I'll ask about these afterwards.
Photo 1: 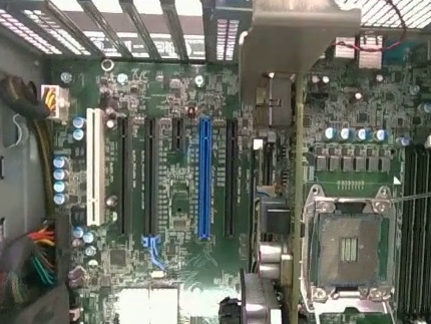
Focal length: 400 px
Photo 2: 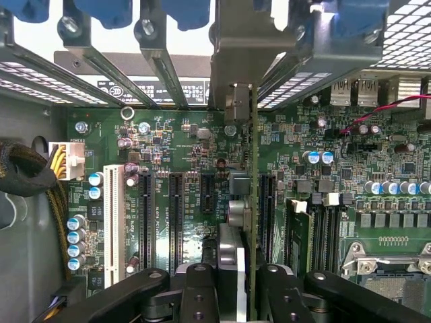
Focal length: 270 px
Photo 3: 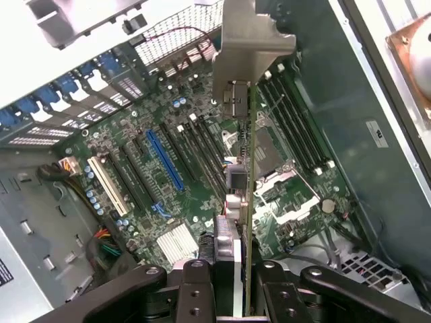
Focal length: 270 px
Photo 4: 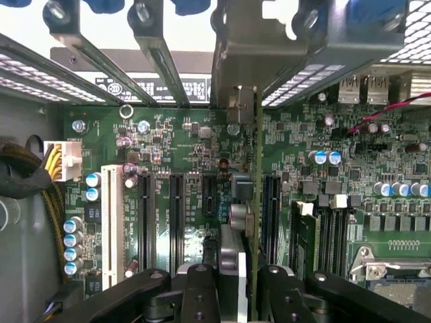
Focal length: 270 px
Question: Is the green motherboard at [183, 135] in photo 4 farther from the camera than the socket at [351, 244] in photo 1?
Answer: No

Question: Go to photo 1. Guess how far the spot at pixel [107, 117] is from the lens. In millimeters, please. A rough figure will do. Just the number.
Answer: 306

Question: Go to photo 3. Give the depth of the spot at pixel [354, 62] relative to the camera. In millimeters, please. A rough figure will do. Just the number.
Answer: 228

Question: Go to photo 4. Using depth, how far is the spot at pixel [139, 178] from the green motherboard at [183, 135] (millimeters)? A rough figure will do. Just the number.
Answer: 39

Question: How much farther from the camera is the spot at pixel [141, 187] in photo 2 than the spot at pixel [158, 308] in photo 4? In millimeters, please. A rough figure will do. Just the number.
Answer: 85

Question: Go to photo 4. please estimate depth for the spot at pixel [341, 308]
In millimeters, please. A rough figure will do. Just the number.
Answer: 87

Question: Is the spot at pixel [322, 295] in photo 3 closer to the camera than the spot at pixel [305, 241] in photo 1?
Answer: Yes

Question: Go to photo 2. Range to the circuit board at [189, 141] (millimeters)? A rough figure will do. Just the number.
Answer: 181

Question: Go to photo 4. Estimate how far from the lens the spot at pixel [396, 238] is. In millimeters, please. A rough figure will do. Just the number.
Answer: 181

